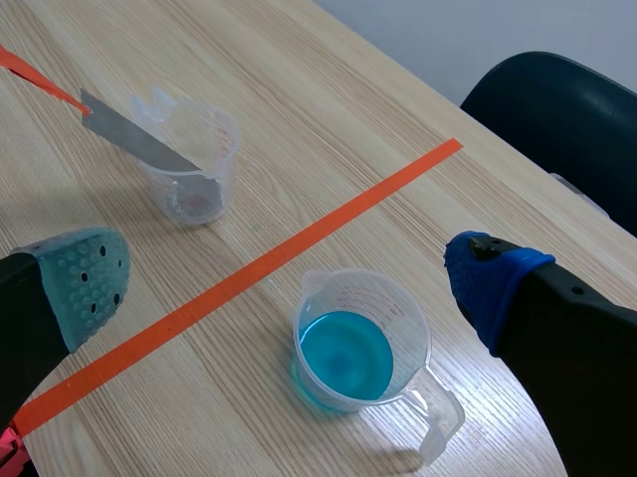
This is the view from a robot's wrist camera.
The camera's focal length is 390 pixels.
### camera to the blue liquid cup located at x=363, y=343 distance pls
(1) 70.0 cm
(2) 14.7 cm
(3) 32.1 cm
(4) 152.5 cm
3

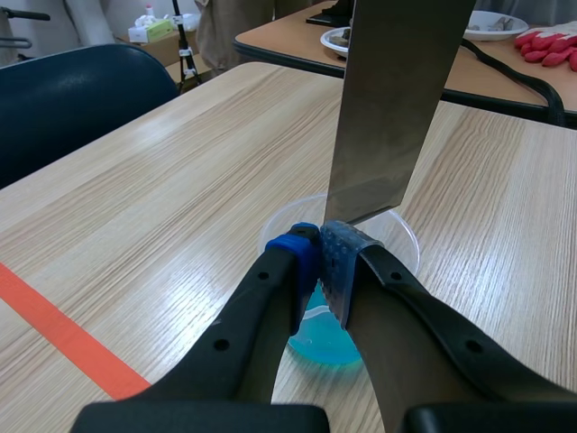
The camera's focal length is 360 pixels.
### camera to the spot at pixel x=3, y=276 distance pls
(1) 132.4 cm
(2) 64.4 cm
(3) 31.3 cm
3

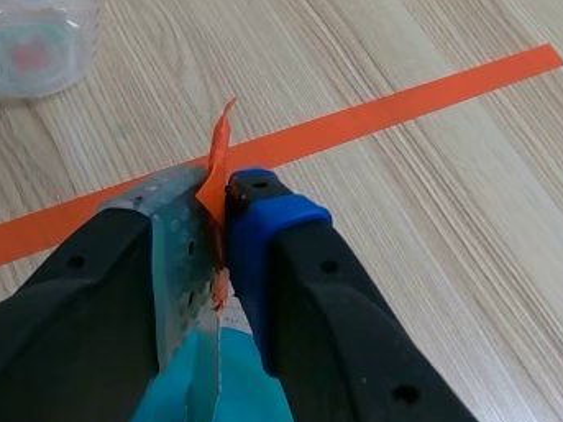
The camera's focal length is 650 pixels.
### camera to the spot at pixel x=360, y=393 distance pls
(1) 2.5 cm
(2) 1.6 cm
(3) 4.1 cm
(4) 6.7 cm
4

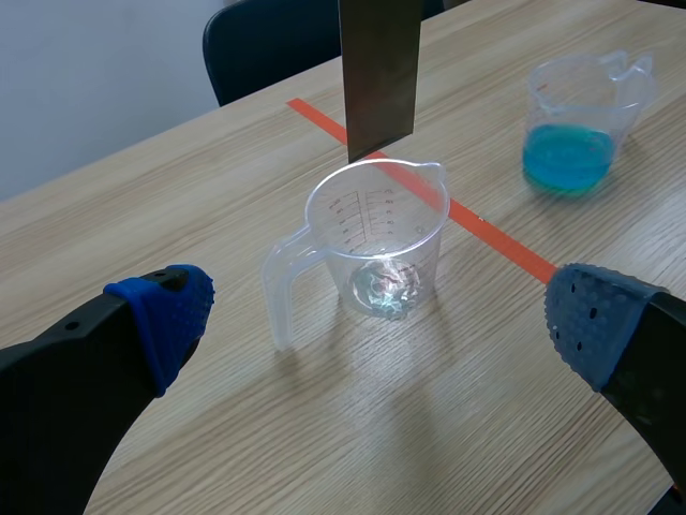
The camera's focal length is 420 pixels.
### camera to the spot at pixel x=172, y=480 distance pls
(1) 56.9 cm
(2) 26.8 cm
2

